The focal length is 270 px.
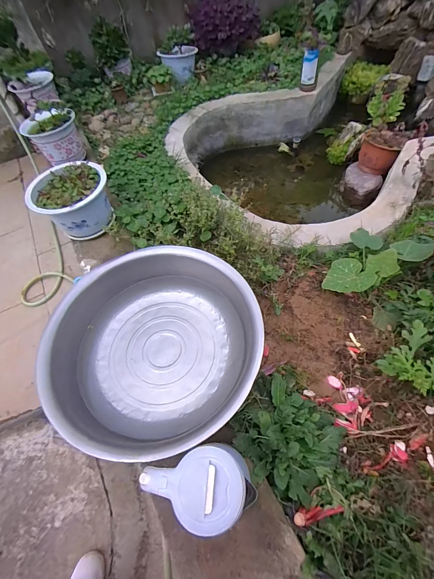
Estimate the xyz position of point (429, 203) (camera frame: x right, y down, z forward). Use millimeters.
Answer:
(841, -340, 1057)

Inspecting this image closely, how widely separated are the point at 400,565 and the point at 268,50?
2583mm

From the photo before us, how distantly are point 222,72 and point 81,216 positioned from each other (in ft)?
5.222

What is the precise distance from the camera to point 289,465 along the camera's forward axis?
0.632 meters

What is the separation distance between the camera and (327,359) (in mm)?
816

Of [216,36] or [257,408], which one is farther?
[216,36]

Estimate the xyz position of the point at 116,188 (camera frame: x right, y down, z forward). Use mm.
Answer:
(-455, -457, 1208)

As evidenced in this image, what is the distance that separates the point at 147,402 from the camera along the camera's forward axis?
2.308 feet

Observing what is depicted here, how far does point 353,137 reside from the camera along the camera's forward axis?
63.12 inches

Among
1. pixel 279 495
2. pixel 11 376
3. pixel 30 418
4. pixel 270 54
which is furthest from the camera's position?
pixel 270 54

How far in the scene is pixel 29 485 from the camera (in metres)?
0.859

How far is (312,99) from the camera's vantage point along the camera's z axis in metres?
1.636

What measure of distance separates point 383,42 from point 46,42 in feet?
7.129

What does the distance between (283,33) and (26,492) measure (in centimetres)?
307.0

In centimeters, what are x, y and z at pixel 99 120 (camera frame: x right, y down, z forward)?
(-72.2, -104.0, 164.9)

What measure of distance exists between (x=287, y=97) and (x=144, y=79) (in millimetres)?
966

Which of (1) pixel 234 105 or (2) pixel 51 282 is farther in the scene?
(1) pixel 234 105

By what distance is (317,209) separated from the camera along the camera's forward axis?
1554mm

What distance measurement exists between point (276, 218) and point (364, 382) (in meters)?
1.029

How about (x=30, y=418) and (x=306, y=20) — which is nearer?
(x=30, y=418)

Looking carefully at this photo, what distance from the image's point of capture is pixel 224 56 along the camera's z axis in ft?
6.190

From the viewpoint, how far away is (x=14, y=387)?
1145 millimetres

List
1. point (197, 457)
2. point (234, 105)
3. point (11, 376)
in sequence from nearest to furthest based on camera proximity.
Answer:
point (197, 457) → point (11, 376) → point (234, 105)
